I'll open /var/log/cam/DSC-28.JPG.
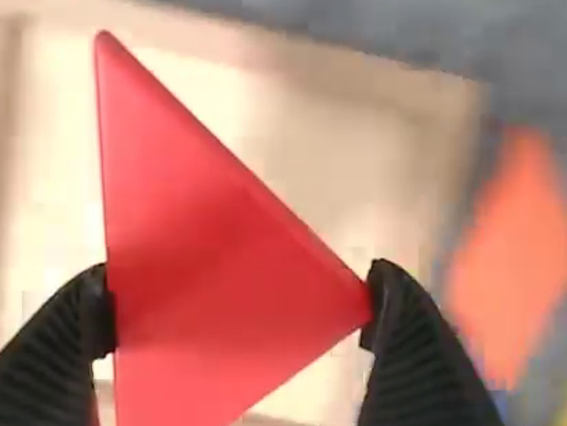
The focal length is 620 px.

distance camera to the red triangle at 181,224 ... 10.6 cm
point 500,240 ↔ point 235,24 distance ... 8.9 cm
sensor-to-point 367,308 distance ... 12.0 cm
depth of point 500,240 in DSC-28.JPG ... 17.1 cm
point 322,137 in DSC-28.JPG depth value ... 16.1 cm
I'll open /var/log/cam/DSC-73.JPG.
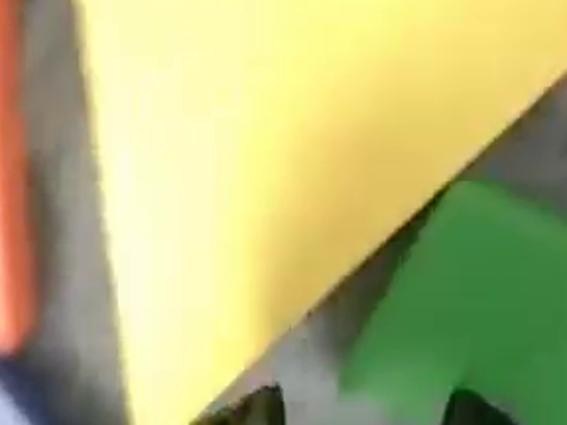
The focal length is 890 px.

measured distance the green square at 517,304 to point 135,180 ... 4.9 cm
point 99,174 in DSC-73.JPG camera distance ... 11.9 cm
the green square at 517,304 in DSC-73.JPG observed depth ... 10.9 cm
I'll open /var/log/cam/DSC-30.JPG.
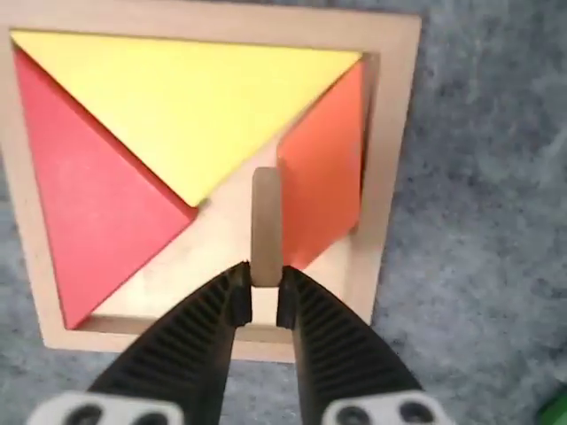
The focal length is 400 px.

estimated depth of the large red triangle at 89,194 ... 13.1 cm
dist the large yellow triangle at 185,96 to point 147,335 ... 6.7 cm
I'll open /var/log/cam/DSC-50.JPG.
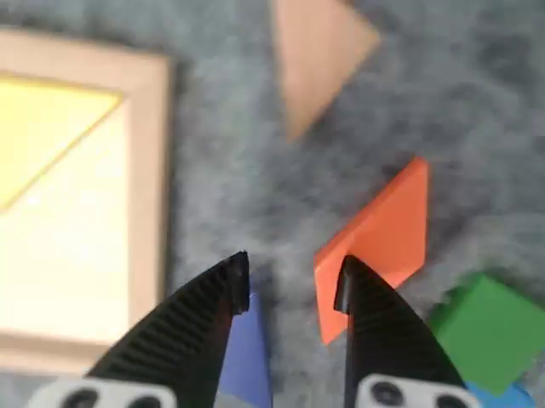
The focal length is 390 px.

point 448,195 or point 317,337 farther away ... point 317,337
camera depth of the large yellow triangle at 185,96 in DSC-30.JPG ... 11.9 cm
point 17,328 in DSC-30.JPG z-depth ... 16.3 cm
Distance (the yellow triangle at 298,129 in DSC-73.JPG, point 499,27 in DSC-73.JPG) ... 2.5 cm
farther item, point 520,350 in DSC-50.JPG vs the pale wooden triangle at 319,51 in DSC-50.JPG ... point 520,350 in DSC-50.JPG
